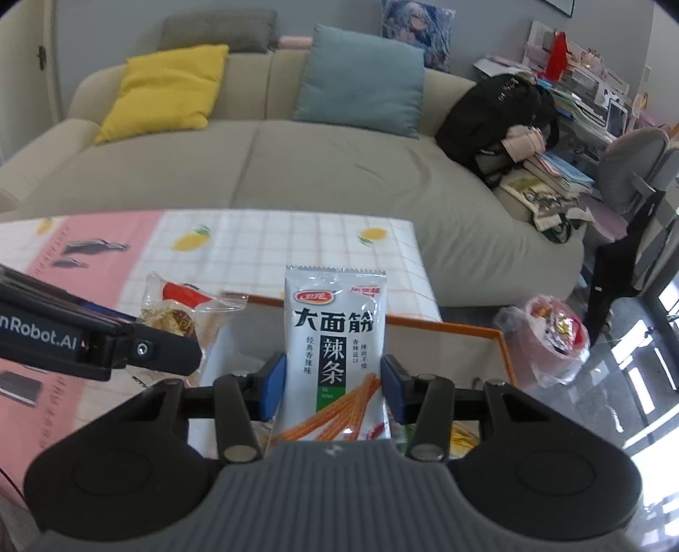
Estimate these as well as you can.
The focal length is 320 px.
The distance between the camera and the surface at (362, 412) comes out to 13.2 centimetres.
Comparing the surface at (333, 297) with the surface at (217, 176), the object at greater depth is the surface at (217, 176).
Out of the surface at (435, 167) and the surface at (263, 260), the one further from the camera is the surface at (435, 167).
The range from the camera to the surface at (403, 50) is 92.8 centimetres.
